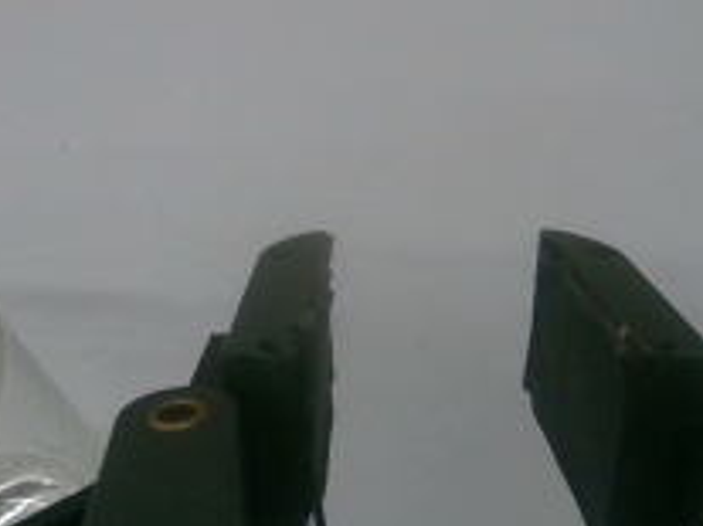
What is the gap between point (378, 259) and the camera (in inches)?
9.34

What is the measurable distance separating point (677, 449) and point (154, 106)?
27.3cm

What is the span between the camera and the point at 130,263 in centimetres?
25.4

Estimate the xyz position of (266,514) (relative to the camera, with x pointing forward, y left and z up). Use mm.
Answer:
(79, 9, -26)

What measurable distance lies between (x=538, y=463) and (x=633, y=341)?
125 mm

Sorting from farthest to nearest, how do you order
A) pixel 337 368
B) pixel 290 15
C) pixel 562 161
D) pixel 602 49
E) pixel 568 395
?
1. pixel 290 15
2. pixel 602 49
3. pixel 562 161
4. pixel 337 368
5. pixel 568 395

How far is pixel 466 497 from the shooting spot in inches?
7.32

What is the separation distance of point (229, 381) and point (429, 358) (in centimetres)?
14.1

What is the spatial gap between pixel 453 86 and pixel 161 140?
116 millimetres

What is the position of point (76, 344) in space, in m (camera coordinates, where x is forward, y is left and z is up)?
(0.236, 0.087, -0.026)

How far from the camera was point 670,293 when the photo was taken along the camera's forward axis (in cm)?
21.2

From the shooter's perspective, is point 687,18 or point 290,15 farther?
point 290,15

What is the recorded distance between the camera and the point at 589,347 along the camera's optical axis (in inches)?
3.15

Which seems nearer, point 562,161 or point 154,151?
point 562,161

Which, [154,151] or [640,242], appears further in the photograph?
[154,151]

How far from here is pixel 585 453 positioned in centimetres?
8.1

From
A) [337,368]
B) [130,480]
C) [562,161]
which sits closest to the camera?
[130,480]

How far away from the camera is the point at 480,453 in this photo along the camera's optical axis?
19.2cm

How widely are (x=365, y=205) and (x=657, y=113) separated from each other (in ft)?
0.355

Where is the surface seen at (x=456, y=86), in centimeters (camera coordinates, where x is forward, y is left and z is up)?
(28.3, -4.1, 6.8)

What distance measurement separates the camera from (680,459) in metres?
0.072

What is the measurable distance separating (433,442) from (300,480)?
123 millimetres

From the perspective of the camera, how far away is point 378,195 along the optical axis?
255 millimetres
